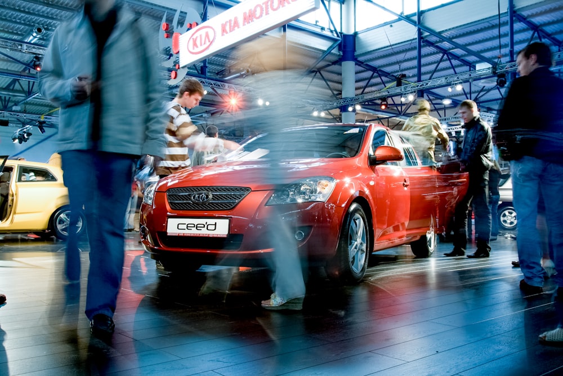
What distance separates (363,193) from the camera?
4062 millimetres

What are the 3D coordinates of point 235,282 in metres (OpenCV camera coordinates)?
(-0.37, 0.75, 4.16)

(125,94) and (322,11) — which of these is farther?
(322,11)

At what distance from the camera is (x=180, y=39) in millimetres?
12828

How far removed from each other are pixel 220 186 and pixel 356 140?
4.67ft

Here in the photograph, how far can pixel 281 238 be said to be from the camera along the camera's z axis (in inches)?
121

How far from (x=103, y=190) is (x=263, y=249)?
4.04ft

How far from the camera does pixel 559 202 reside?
10.1 ft

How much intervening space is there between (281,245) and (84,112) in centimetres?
130

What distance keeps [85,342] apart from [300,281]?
1.26 metres

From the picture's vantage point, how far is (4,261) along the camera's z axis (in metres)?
5.49

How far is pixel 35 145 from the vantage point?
26.7 m

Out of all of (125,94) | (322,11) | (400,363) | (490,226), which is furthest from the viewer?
(322,11)

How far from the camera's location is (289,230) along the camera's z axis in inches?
124

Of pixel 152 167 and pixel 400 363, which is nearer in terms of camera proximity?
pixel 400 363

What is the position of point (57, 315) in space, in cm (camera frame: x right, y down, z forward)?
(-128, 72, 298)

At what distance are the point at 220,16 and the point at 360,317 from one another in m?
9.62

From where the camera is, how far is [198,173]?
401 centimetres

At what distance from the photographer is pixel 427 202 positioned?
18.0ft

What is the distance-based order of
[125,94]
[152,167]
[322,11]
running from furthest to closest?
[322,11] → [152,167] → [125,94]

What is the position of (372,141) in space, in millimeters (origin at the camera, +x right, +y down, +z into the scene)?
(808, -415, 4652)

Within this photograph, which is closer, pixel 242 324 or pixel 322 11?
pixel 242 324

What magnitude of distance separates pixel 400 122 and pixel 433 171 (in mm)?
24479
